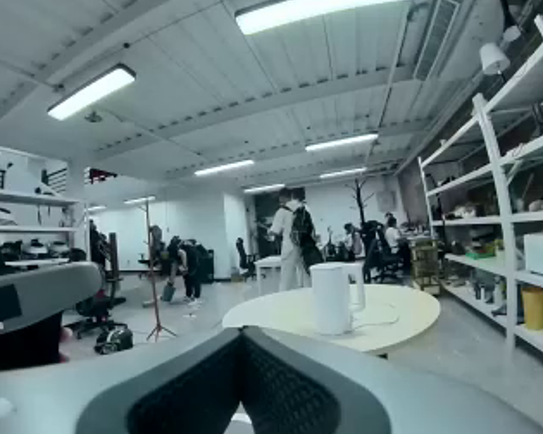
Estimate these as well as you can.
Looking through the camera, the point at <28, 259> is about 8.7 feet away.
From the viewpoint of this photo, the point at <468, 105> is 9.5 feet away.
Measured from the camera, the kettle near <335, 297> is 3.0 feet away.
The actual distance between the point at <468, 105> and the table near <392, 321> is close to 11.4 feet.
